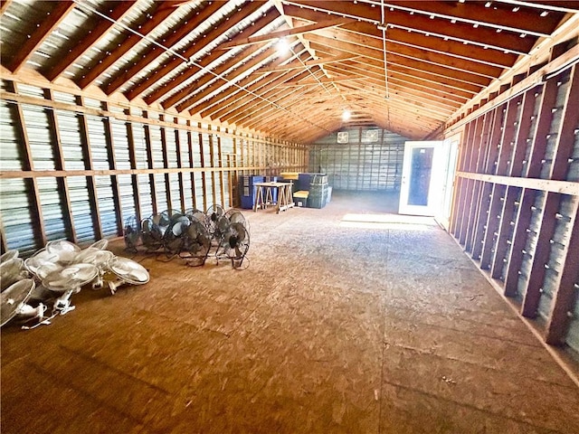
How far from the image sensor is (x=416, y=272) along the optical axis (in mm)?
3701

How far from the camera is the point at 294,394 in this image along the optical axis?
174 centimetres

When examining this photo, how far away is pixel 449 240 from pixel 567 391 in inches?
149

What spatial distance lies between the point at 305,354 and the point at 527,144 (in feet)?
11.2

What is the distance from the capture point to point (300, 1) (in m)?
3.38

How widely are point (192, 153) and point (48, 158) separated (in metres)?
3.13

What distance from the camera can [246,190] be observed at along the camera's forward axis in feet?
29.2

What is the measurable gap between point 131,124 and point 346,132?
40.3ft

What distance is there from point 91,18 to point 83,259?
3.19m

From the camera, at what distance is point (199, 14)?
12.2 ft

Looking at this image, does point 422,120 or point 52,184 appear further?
point 422,120

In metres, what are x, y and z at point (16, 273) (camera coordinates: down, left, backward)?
(0.60, 2.88, -2.71)

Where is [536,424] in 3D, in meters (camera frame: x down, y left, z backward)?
(1.26, -1.49, -1.55)

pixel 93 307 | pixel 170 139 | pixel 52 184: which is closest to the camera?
pixel 93 307

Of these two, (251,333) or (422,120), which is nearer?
(251,333)

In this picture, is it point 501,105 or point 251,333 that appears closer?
point 251,333

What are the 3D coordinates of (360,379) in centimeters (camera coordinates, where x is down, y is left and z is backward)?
(118, -52, -186)

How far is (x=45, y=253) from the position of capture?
302cm

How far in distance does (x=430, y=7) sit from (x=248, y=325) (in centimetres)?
376

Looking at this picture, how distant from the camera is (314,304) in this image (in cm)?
288

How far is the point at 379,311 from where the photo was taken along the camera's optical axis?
273 centimetres

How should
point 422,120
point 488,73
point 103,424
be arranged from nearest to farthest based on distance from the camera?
point 103,424, point 488,73, point 422,120

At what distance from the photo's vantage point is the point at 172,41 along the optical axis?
3.92m
